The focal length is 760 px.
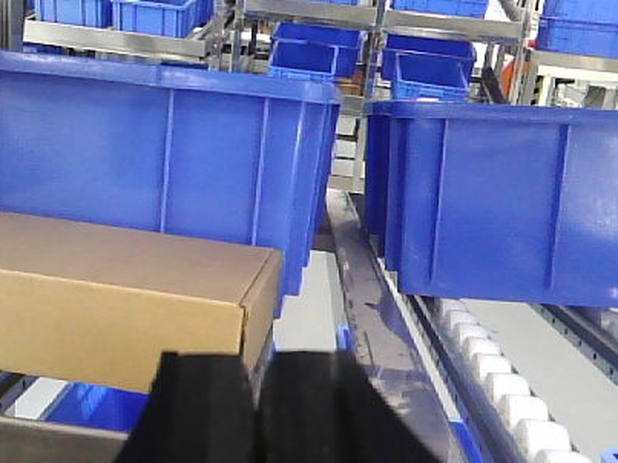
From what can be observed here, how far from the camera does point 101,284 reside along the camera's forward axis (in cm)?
38.1

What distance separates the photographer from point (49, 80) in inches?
20.38

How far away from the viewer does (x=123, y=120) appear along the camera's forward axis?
0.524 meters

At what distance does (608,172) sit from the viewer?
645mm

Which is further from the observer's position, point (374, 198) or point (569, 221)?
point (374, 198)

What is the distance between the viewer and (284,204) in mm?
540

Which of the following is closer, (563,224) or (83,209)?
(83,209)

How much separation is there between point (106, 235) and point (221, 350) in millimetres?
158

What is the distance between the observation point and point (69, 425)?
0.960 feet

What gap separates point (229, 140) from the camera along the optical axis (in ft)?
1.725

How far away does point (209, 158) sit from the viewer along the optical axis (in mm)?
530

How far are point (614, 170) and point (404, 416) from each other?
36.5cm

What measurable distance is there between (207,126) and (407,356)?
211 mm

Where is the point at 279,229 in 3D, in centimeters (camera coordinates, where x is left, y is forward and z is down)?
(2.1, 54.3, -0.2)

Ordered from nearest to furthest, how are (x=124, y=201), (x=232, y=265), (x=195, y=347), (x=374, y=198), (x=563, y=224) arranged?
(x=195, y=347)
(x=232, y=265)
(x=124, y=201)
(x=563, y=224)
(x=374, y=198)

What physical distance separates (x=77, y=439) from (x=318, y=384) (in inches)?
8.35

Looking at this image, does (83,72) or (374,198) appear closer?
(83,72)

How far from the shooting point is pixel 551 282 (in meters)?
0.662

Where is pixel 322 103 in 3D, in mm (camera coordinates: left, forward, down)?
(-9, 501, -85)

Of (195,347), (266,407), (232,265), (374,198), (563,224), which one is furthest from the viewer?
(374,198)

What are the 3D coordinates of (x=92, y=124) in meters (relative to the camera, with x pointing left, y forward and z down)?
(0.154, 0.526, -0.076)

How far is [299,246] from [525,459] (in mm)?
225

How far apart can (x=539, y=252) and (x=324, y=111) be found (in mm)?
239
